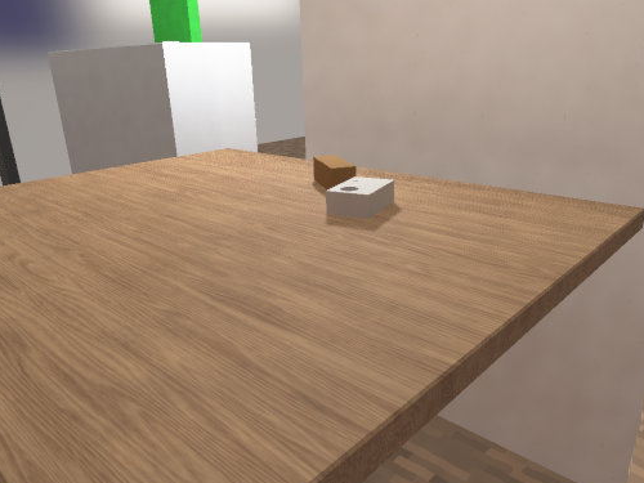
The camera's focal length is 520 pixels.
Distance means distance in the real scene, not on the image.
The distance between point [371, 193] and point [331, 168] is 14.2cm.
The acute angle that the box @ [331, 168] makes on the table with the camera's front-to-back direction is 15 deg.
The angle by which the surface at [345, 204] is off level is 90 deg.
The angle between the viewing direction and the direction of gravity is 71 deg.
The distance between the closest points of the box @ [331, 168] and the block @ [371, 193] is 3.4cm.
